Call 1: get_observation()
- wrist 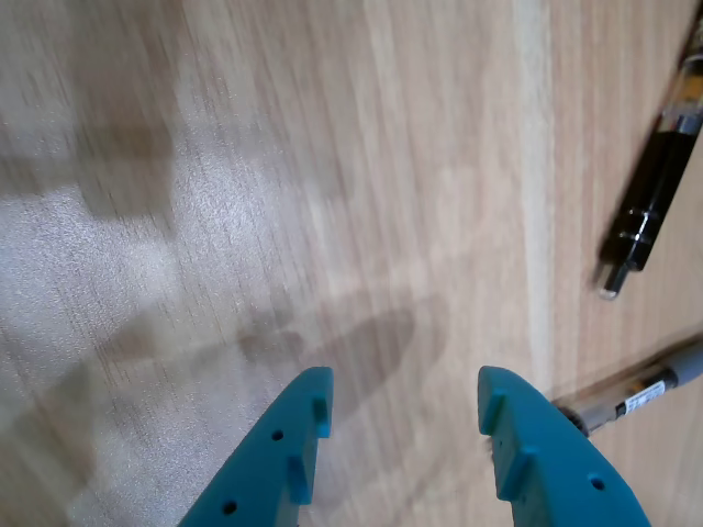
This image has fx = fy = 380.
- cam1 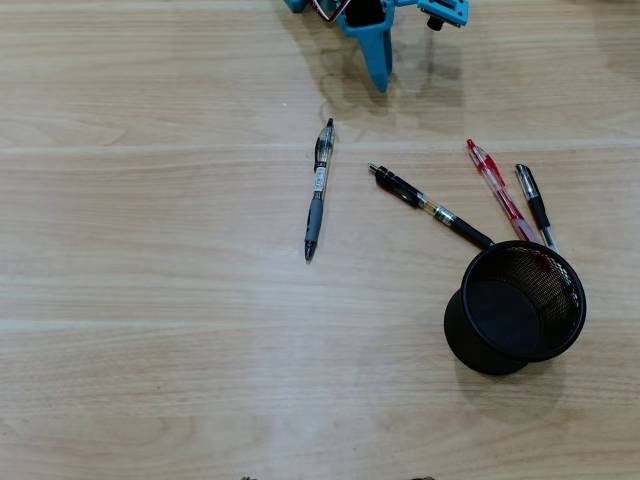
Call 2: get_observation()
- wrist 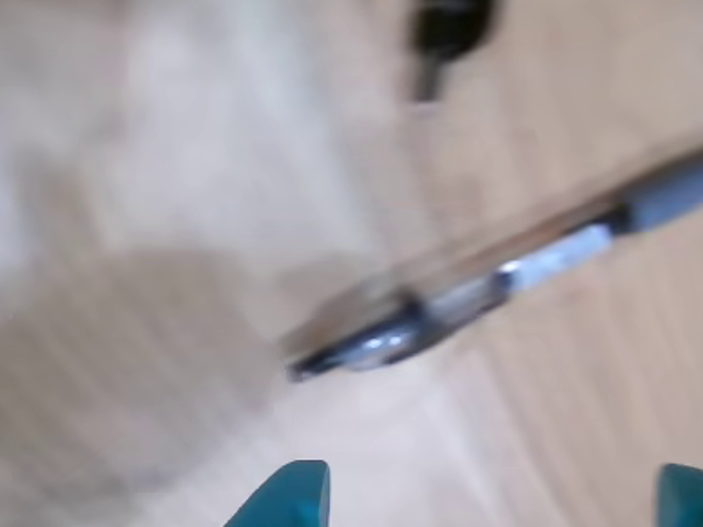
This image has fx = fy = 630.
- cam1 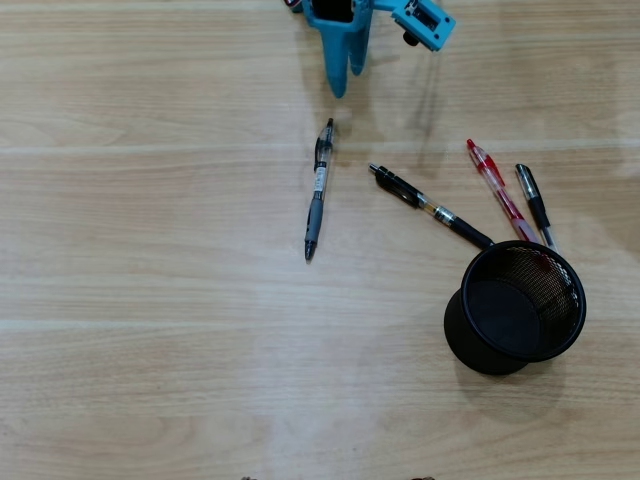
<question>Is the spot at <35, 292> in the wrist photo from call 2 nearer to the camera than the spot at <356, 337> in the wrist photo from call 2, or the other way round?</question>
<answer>The spot at <35, 292> in the wrist photo from call 2.</answer>
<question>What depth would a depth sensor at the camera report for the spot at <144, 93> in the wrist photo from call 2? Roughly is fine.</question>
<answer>Around 15 cm.</answer>
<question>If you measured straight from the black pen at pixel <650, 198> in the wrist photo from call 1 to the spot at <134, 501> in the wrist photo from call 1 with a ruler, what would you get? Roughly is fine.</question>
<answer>Around 31 cm.</answer>
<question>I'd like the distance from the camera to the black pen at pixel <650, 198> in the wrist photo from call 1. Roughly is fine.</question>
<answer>Around 21 cm.</answer>
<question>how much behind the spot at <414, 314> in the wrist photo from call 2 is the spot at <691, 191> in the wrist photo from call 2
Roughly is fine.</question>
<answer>Around 3 cm.</answer>
